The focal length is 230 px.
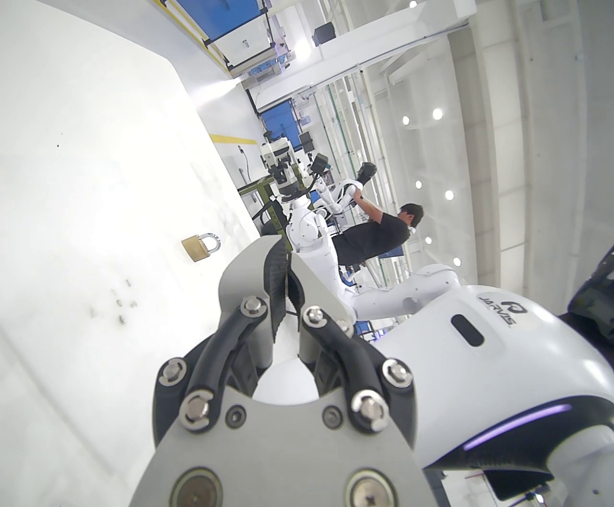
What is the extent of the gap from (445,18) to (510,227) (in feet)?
10.573

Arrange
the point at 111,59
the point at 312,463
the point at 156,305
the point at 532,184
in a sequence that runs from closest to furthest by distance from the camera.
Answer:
the point at 312,463
the point at 156,305
the point at 111,59
the point at 532,184

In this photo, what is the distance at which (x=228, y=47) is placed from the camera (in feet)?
12.629

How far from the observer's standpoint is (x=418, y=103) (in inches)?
166.02

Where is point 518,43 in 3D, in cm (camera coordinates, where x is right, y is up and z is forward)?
(271.2, 252.2, 232.1)

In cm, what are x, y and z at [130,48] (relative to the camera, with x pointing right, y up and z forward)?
(-32.4, 42.1, 42.3)

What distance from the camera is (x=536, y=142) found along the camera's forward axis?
8.812 ft

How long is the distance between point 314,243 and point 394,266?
578.5 centimetres

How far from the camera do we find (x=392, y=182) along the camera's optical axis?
5.352 meters

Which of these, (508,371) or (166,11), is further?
(166,11)

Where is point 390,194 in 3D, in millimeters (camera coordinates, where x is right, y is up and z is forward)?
(2483, 1522, 5613)

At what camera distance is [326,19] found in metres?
4.325

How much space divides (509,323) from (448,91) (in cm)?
477.2

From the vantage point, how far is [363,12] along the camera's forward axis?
387.9 centimetres

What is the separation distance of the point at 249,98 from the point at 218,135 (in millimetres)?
3079

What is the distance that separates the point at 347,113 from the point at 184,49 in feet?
12.417

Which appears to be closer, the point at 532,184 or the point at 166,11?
the point at 166,11

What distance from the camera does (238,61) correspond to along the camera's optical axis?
4396mm

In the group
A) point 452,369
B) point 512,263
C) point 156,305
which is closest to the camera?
point 156,305

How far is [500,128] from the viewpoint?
9.353ft

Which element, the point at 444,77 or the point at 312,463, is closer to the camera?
the point at 312,463

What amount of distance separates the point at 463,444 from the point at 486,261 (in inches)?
209.15

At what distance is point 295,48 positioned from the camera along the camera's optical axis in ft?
14.611
